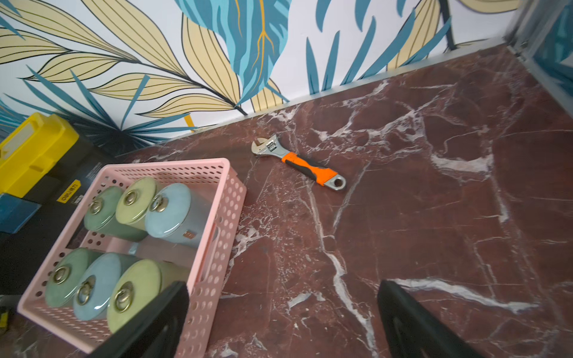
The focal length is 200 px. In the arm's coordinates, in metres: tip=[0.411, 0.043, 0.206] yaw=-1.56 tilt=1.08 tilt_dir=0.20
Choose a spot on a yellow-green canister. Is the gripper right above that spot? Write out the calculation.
Yellow-green canister: at (148, 277)
Going straight down, the gripper lands at: (334, 308)
Gap right in the picture ≈ -0.220 m
Gap up in the picture ≈ 0.029 m
Picture right, in the arm's axes = (cos(yaw), sin(yaw)) = (cos(-1.56), sin(-1.56)) = (0.011, -1.000)
Picture up, in the arm's axes = (-sin(yaw), cos(yaw)) = (1.000, 0.011)
Move = gap right × picture right + gap up × picture up = -0.220 × (0.011, -1.000) + 0.029 × (1.000, 0.011) = (0.027, 0.220) m
Target = tip + move = (0.411, 0.043) + (0.027, 0.220) = (0.438, 0.263) m
Length of the move = √(0.027² + 0.220²) = 0.222 m
Lined up (within 0.02 m)? 0.222 ≥ 0.02, so no
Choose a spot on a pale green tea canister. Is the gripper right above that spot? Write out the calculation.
Pale green tea canister: at (136, 199)
Going straight down, the gripper lands at: (334, 308)
Gap right in the picture ≈ -0.285 m
Gap up in the picture ≈ 0.138 m
Picture right, in the arm's axes = (cos(yaw), sin(yaw)) = (cos(-1.56), sin(-1.56)) = (0.011, -1.000)
Picture up, in the arm's axes = (-sin(yaw), cos(yaw)) = (1.000, 0.011)
Move = gap right × picture right + gap up × picture up = -0.285 × (0.011, -1.000) + 0.138 × (1.000, 0.011) = (0.135, 0.287) m
Target = tip + move = (0.411, 0.043) + (0.135, 0.287) = (0.546, 0.330) m
Length of the move = √(0.135² + 0.287²) = 0.317 m
Lined up (within 0.02 m)? 0.317 ≥ 0.02, so no
